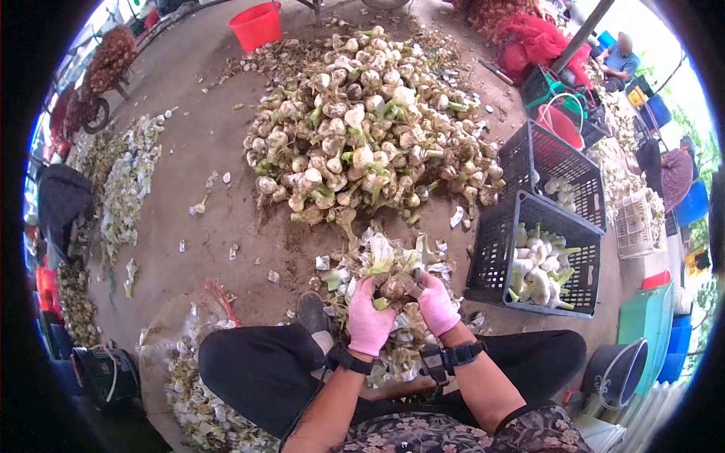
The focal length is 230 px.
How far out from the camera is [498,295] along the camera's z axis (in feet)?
1.592

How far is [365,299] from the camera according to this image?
352 millimetres

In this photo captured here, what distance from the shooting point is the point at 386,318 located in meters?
0.346

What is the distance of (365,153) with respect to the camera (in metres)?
0.568

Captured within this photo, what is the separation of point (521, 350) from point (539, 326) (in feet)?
1.148

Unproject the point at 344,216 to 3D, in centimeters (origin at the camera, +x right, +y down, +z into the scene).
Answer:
(-8.9, -1.9, 66.0)

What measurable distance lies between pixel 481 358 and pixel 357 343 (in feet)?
0.670

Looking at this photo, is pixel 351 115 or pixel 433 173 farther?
pixel 433 173

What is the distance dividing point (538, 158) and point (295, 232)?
95.7cm

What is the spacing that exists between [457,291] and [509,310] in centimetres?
21.6

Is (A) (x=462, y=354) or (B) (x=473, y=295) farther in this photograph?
(B) (x=473, y=295)

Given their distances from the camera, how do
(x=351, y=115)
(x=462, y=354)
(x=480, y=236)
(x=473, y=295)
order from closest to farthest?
(x=462, y=354) < (x=351, y=115) < (x=473, y=295) < (x=480, y=236)

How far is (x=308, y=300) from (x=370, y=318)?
0.332m

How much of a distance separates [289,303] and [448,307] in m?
0.490

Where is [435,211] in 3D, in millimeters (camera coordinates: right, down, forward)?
(193, -39, 735)

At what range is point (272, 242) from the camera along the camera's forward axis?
0.680 m

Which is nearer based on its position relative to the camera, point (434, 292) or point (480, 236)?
point (434, 292)

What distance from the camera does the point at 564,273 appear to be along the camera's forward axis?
1.827ft

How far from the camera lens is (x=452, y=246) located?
0.706 metres

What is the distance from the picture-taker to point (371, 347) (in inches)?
13.00

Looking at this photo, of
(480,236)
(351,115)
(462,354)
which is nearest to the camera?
(462,354)

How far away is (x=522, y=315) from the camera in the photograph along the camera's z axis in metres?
0.657

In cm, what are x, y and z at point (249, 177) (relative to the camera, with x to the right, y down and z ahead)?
(-45.4, -16.5, 73.2)
